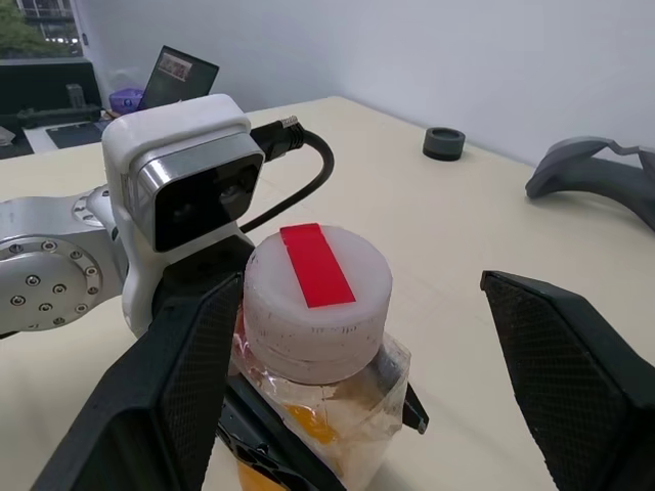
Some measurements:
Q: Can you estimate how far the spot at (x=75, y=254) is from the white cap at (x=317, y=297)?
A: approximately 144 millimeters
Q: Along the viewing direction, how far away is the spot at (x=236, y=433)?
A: approximately 123 millimeters
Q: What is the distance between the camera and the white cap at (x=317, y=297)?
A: approximately 103 millimeters
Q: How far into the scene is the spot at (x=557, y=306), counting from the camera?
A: approximately 75 millimeters
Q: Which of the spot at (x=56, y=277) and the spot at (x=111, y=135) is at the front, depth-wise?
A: the spot at (x=111, y=135)
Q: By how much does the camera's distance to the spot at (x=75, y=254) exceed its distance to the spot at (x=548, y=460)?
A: approximately 114 millimeters
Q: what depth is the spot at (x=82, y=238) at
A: approximately 187 millimeters
